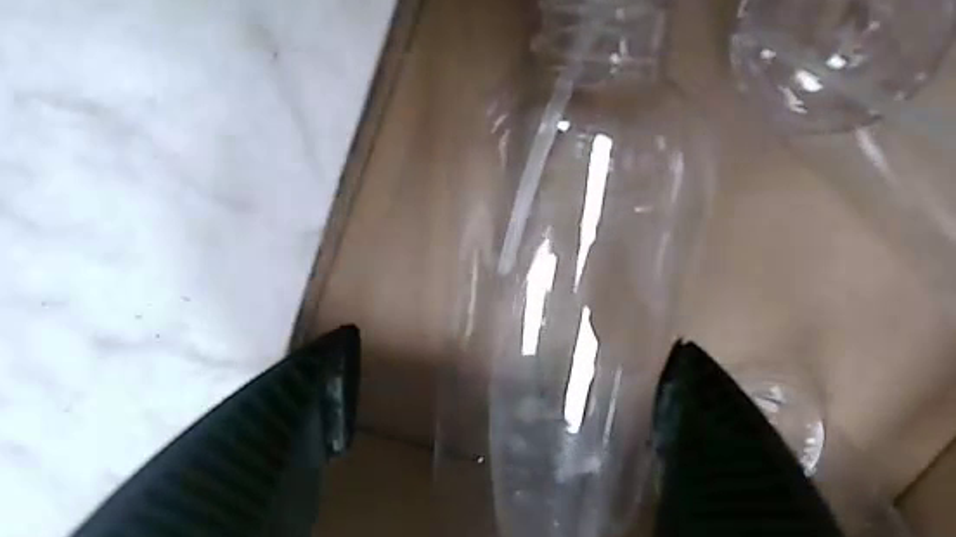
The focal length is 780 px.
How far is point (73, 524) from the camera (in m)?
0.20
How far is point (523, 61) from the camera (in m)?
0.14
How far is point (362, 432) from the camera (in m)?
0.18
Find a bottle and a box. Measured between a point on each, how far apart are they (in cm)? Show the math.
Bottle: pixel (561, 329), depth ~ 16.5 cm
Box: pixel (795, 281), depth ~ 16.5 cm
Difference in the image plane ~ 5.0 cm
Depth difference = 16.5 - 16.5 = 0.0 cm
Straight-line distance = sqrt(difference in the image plane**2 + depth difference**2) = sqrt(5.0**2 + 0.0**2) = 5.0 cm
